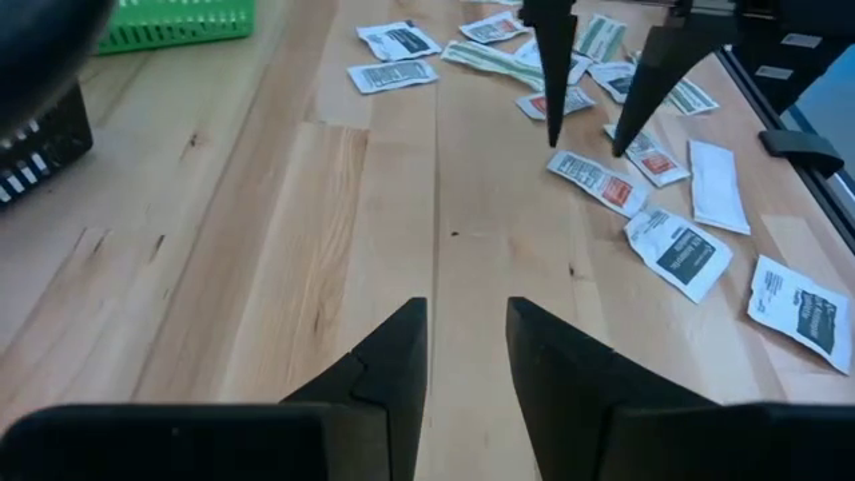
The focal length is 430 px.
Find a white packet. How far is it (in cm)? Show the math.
Pixel: (687, 255)
Edges: (636, 216), (716, 278)
Size in the image = √((716 − 636)² + (278 − 216)²) = 101 px
Real size ≈ 5.7 cm
Depth = focal length × real size ÷ size in the image = 430 × 5.7 ÷ 101 = 24.3 cm
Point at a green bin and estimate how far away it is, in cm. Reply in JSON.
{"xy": [152, 24], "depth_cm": 28.9}
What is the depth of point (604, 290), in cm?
23.4
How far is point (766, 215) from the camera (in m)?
0.288
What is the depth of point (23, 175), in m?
0.210
